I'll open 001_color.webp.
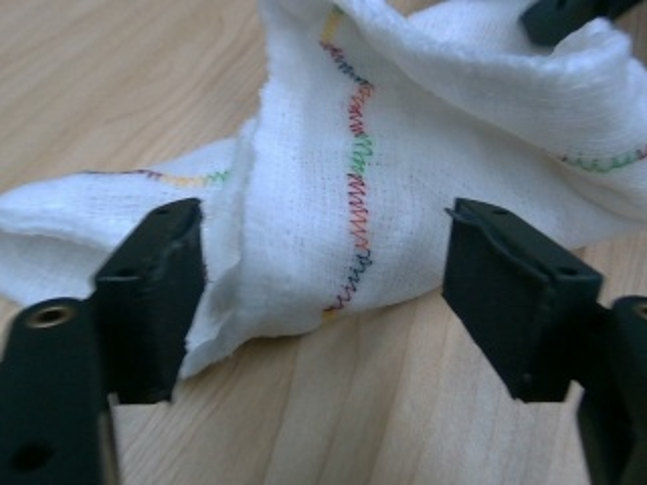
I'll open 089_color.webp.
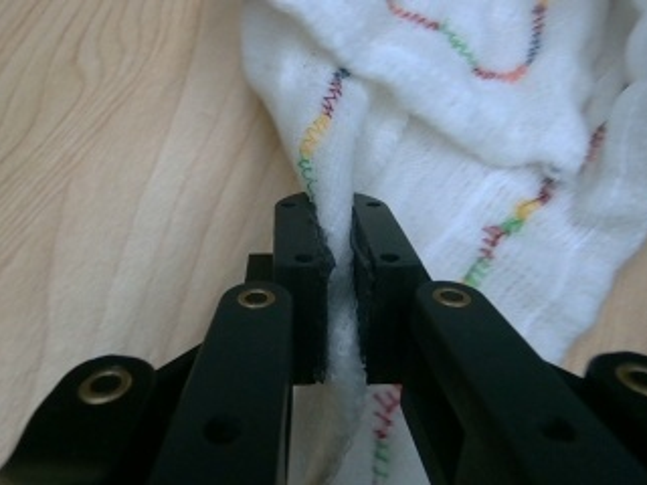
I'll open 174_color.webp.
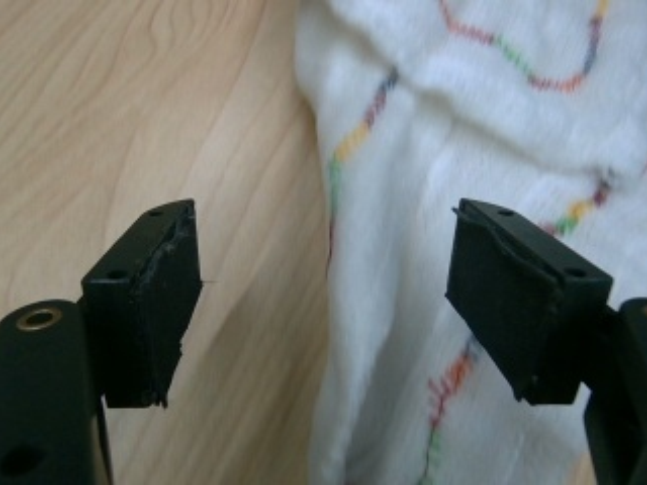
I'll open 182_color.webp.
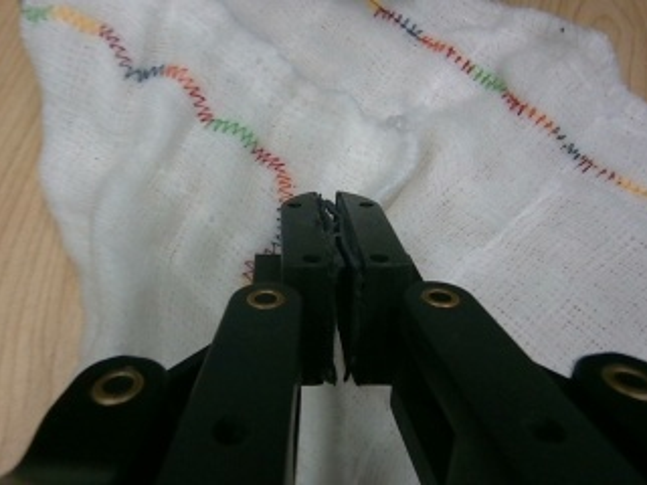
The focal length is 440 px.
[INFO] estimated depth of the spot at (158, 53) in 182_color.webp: 134 mm
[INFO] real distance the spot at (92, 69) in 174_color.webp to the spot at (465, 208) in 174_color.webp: 131 mm
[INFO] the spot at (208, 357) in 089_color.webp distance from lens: 59 mm
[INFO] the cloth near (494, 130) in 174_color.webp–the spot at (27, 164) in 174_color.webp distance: 145 mm
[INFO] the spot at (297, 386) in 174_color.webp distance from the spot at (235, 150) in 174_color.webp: 74 mm
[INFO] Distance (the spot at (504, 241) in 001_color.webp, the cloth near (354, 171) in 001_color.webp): 43 mm
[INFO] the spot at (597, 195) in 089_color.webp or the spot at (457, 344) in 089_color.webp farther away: the spot at (597, 195) in 089_color.webp
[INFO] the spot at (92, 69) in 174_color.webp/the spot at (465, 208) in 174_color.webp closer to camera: the spot at (465, 208) in 174_color.webp
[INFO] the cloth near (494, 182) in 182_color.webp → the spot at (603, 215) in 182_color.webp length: 32 mm
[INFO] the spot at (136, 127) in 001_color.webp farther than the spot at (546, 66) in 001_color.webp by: 67 mm
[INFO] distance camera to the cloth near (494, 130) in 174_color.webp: 138 mm
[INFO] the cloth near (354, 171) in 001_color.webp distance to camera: 113 mm
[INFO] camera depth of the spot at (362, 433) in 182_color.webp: 105 mm
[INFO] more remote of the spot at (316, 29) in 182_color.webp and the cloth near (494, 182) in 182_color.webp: the spot at (316, 29) in 182_color.webp
